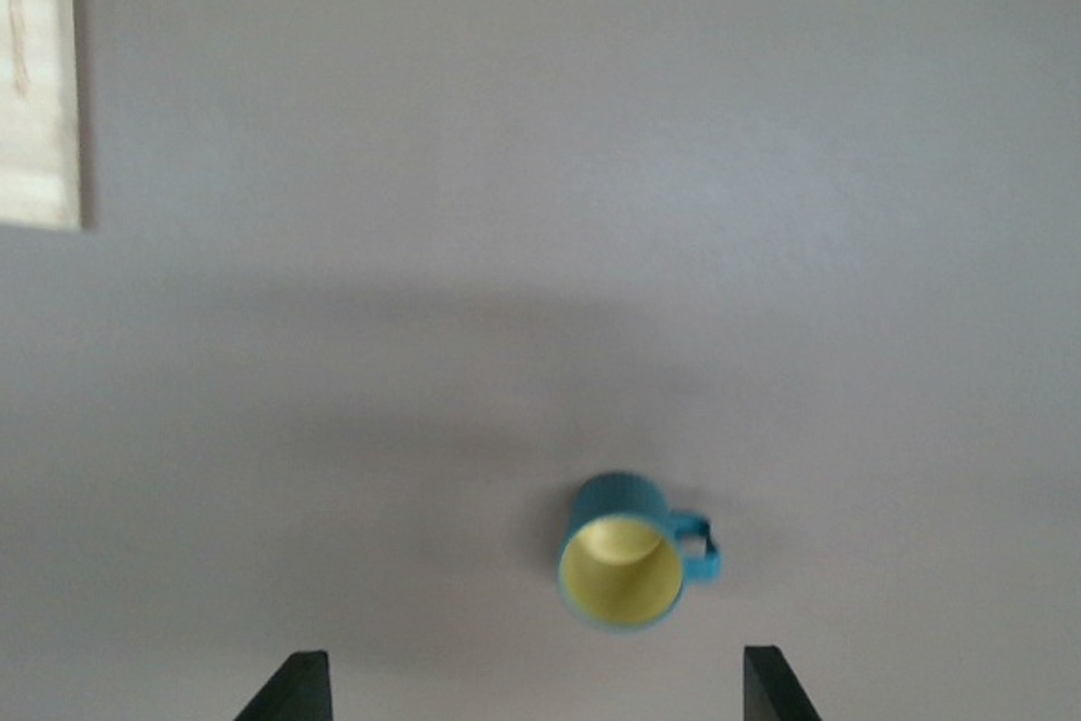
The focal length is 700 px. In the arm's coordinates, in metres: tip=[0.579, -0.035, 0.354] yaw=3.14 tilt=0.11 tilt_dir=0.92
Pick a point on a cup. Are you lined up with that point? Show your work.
Cup: pixel (625, 564)
Spot straight below the gripper: (598, 384)
Gap right in the image ≈ 0.019 m
Gap up in the image ≈ -0.138 m
Image right, in the arm's axes = (cos(yaw), sin(yaw)) = (cos(3.14), sin(3.14)) = (-1.000, 0.002)
Image up, in the arm's axes = (-sin(yaw), cos(yaw)) = (-0.002, -1.000)
Move = gap right · image right + gap up · image up = 0.019 · (-1.000, 0.002) + (-0.138) · (-0.002, -1.000) = (-0.019, 0.138) m
New position = tip + move = (0.579, -0.035) + (-0.019, 0.138) = (0.560, 0.103) m
Length of the move = √((-0.019)² + 0.138²) = 0.139 m
Lined up (within 0.02 m)? 0.139 ≥ 0.02, so no
